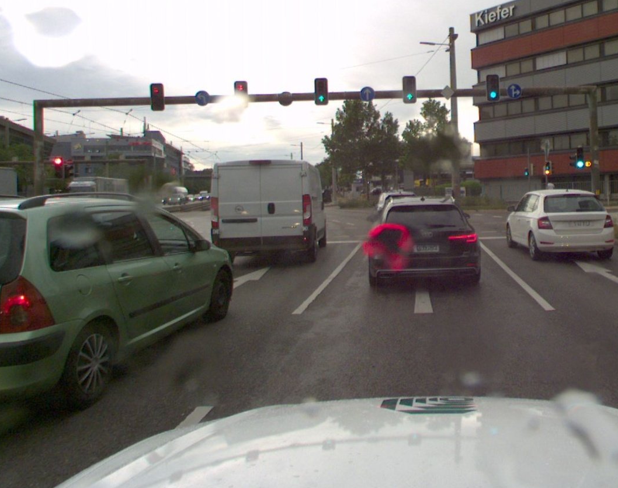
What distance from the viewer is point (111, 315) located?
15.3 ft

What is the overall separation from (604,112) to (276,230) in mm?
44124

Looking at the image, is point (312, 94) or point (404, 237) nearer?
point (404, 237)

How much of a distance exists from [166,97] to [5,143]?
60.0 m

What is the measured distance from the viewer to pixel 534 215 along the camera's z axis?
11.0 metres

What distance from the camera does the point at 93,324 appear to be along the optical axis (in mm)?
4556

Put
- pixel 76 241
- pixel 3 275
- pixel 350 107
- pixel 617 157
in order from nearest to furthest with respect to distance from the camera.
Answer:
1. pixel 3 275
2. pixel 76 241
3. pixel 617 157
4. pixel 350 107

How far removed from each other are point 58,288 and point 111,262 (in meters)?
0.67

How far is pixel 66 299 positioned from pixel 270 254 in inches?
333

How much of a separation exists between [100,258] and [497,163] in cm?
5587

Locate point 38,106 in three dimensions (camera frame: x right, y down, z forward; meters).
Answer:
(-10.27, -5.43, 24.21)

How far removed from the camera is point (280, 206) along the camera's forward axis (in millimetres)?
11769

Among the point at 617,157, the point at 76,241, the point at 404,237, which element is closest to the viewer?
the point at 76,241

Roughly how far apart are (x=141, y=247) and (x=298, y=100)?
57.7ft

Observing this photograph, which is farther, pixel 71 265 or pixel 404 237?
pixel 404 237

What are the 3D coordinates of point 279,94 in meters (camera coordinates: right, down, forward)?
(-1.05, -5.83, 22.50)

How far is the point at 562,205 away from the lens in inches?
408

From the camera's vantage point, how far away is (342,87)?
2192cm

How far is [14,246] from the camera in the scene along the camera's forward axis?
4.10 meters

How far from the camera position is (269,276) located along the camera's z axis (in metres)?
10.7

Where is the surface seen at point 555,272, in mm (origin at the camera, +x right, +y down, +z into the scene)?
(4699, 558, 10223)

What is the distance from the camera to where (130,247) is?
18.3ft

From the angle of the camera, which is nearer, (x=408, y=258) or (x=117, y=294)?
(x=117, y=294)
